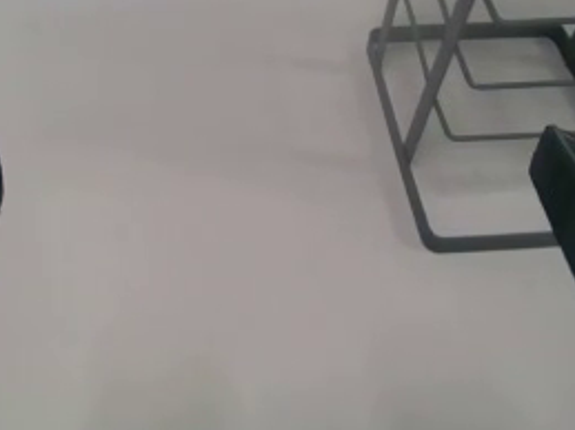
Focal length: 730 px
Between the spot at (258, 293) and the spot at (72, 134), which is at greater depth?

The spot at (72, 134)

Let me check the distance from the spot at (487, 118) to the spot at (72, 134).

~224 millimeters

How far away does the spot at (429, 377) sit from the point where this was shot?

~308 millimeters

The spot at (487, 118) and the spot at (389, 271): which one is nearer to the camera?

The spot at (389, 271)

